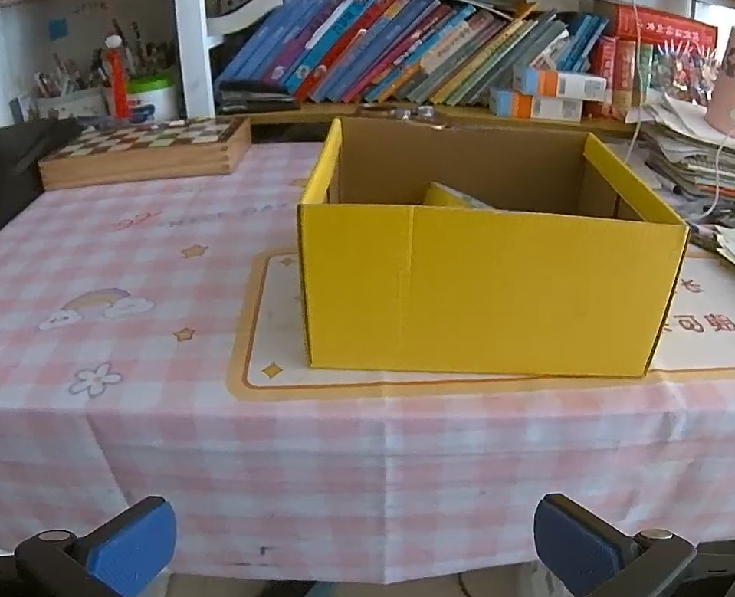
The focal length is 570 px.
<question>Work out how far point (364, 556) is from the table at (356, 447). Measure in cm.</question>
<answer>~12.9 cm</answer>
<question>Say which is nearer to the lens: point (18, 573) or point (447, 506).</question>
<answer>point (18, 573)</answer>
<question>whether point (364, 556) is farther from the viewer than the table at (356, 447)</question>
<answer>yes</answer>
<question>Q: distance between point (447, 506) and point (438, 117) in cm?</question>
<answer>~56.3 cm</answer>
